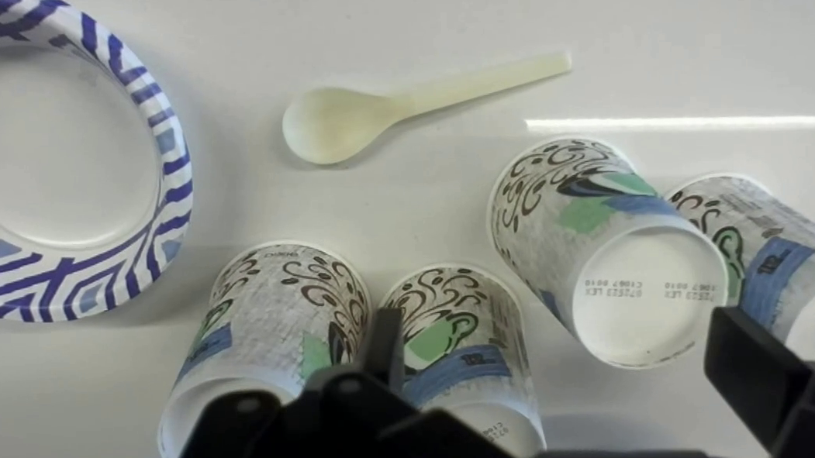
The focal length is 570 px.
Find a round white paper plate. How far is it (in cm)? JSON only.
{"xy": [173, 151], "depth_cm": 25.4}
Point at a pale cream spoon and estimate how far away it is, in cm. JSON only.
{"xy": [416, 102], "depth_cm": 28.5}
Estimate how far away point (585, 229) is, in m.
0.214
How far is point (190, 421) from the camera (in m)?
0.219
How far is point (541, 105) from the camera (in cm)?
29.6
